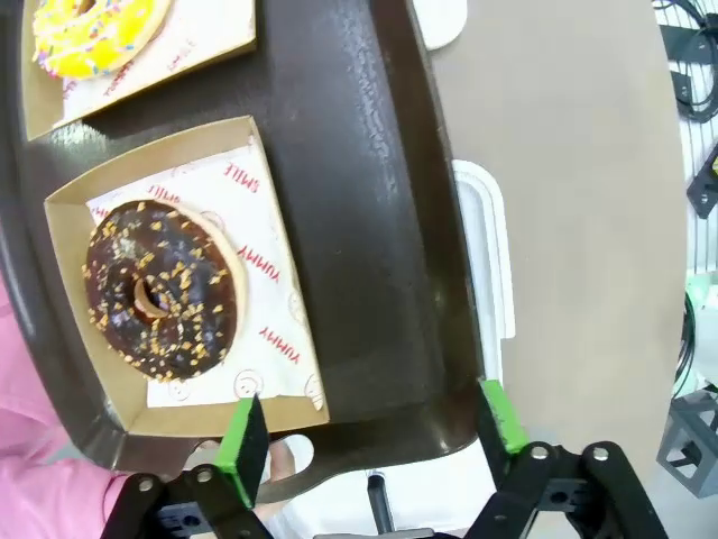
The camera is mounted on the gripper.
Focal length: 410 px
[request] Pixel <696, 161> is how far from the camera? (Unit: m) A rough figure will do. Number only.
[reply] 0.47
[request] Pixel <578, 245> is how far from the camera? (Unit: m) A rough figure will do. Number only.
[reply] 0.38
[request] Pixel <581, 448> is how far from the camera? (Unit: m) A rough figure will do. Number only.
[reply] 0.45
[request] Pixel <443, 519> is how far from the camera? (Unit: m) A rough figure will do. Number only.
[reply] 0.47
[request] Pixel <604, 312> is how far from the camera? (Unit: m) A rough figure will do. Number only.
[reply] 0.40
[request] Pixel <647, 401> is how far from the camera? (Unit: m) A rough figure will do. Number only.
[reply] 0.43
